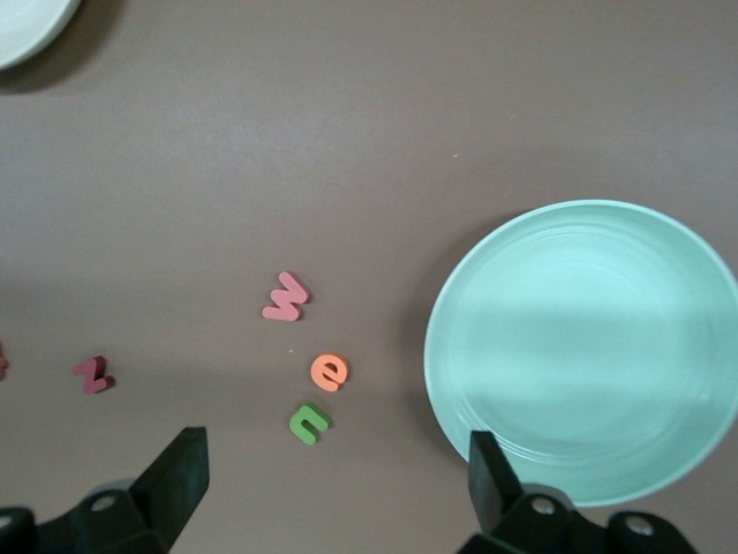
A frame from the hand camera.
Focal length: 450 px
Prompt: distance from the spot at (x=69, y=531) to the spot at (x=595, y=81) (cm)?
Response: Roughly 33.5 cm.

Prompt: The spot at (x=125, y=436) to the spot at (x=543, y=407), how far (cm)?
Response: Roughly 31.2 cm.

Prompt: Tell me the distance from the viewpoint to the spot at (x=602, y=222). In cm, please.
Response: Roughly 27.8 cm.

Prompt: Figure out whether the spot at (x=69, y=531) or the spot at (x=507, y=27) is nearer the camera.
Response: The spot at (x=69, y=531).

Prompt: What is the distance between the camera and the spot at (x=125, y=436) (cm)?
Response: Roughly 34.1 cm.

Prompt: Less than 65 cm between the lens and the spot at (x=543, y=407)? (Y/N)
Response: Y.

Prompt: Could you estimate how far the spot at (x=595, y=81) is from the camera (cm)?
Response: Roughly 28.3 cm.

